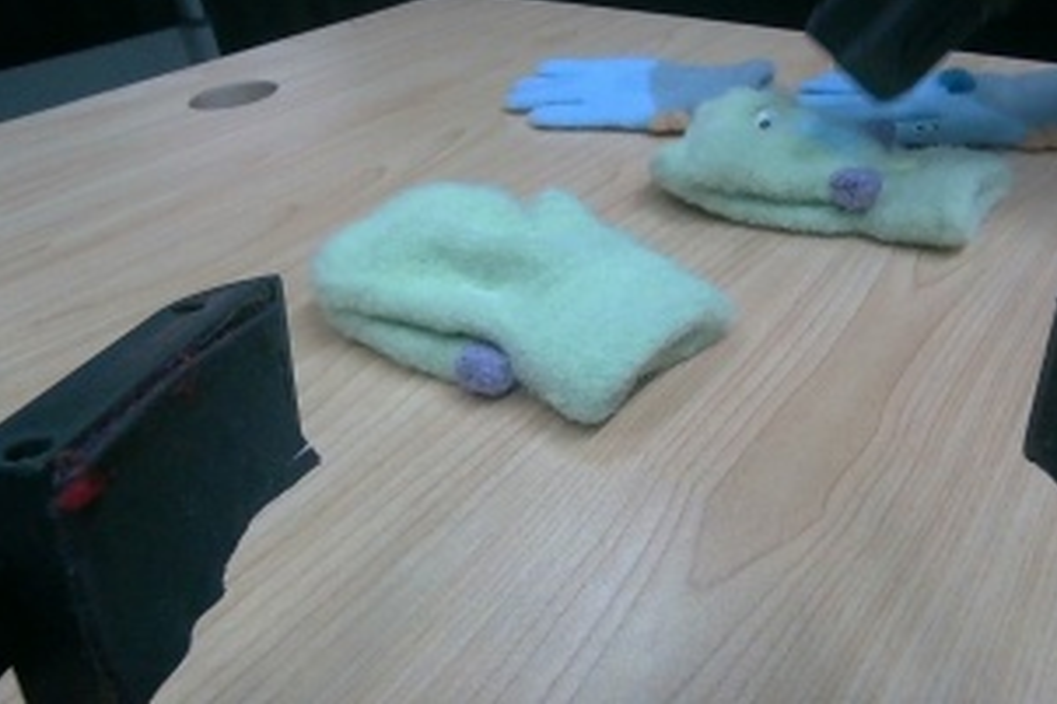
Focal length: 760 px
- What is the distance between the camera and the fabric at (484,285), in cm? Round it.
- 22 cm.
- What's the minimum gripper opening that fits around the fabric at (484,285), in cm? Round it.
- 11 cm.
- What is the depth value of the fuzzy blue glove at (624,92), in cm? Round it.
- 37 cm.
